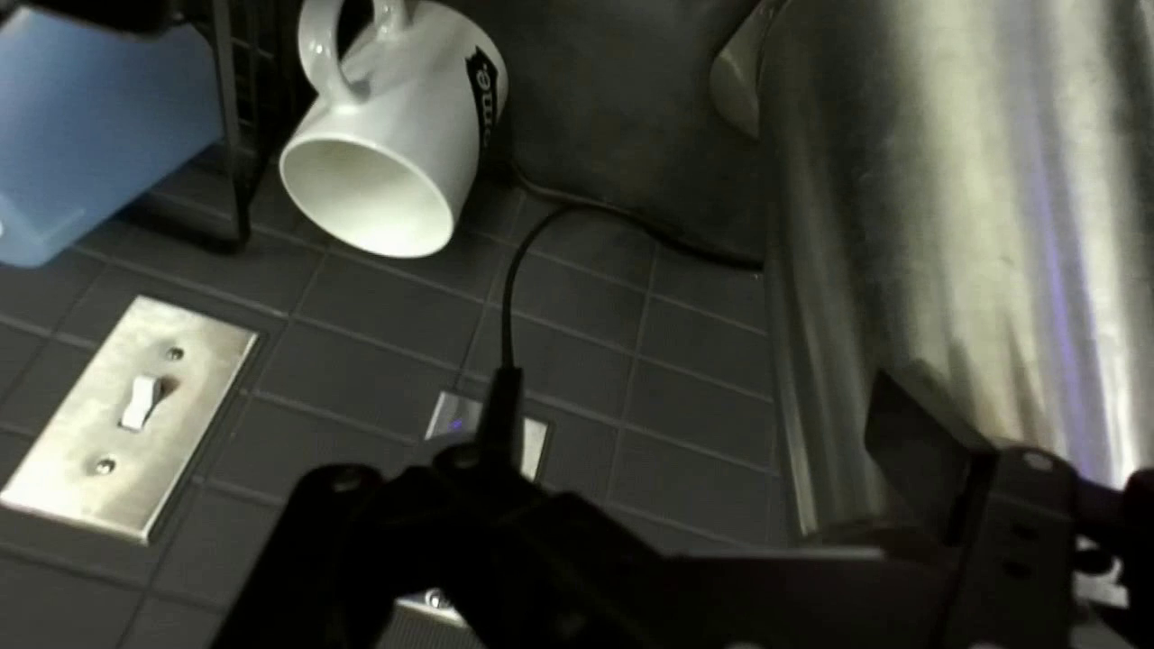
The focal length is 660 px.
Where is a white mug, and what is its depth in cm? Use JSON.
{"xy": [386, 145], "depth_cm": 28.5}
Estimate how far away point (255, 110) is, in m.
0.34
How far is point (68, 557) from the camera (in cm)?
28.2
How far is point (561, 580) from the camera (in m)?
0.08
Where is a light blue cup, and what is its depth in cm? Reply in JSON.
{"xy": [110, 109], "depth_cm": 29.5}
